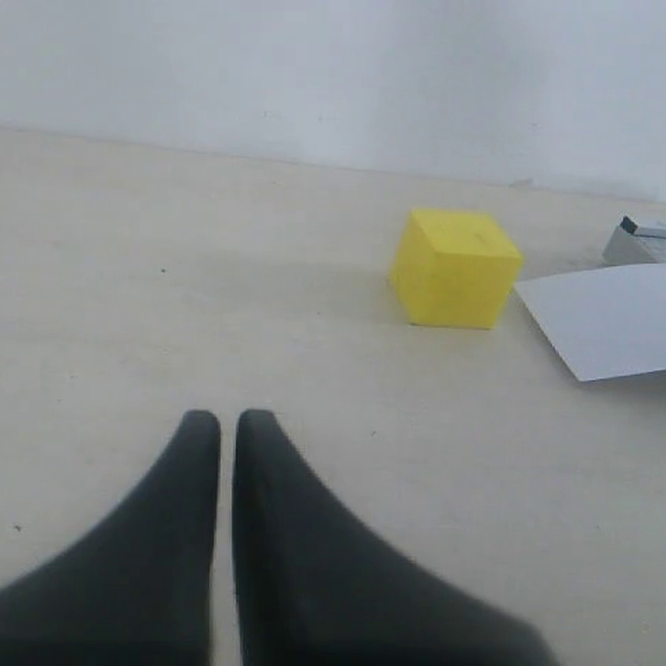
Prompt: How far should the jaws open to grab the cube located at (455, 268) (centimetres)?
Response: 9 centimetres.

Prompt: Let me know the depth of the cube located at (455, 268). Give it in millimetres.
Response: 452 millimetres.

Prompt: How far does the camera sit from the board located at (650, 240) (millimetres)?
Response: 560 millimetres.

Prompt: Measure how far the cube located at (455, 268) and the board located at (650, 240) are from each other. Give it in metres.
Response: 0.22 metres.

